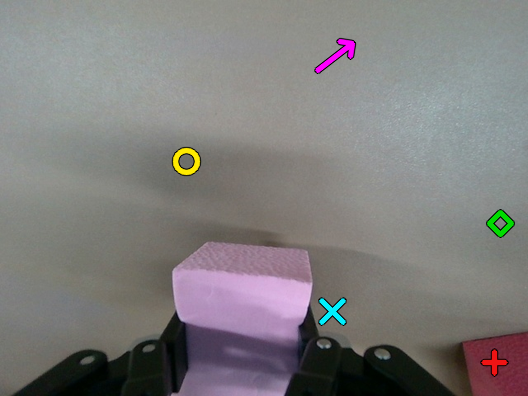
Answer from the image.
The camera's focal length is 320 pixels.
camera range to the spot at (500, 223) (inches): 8
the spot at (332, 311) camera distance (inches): 9
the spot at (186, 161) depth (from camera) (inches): 9
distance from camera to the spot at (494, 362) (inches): 8
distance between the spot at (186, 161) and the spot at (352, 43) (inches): 5
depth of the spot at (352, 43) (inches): 8
